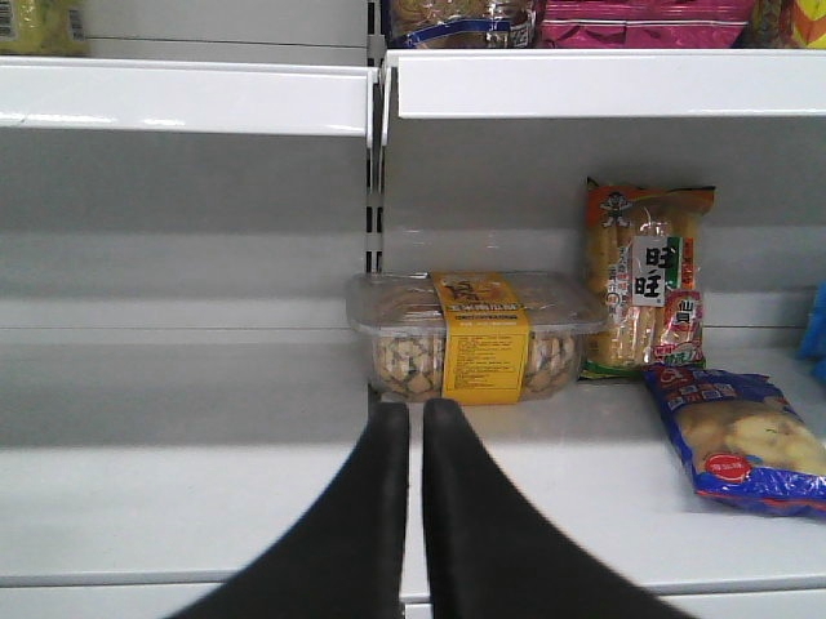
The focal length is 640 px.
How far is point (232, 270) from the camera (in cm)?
68.9
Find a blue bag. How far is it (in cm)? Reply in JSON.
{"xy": [736, 440], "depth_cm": 49.0}
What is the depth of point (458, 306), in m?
0.579
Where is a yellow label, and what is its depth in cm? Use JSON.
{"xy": [471, 335], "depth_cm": 55.2}
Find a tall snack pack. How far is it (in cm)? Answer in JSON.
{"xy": [647, 277], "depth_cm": 64.4}
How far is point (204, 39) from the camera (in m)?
0.612
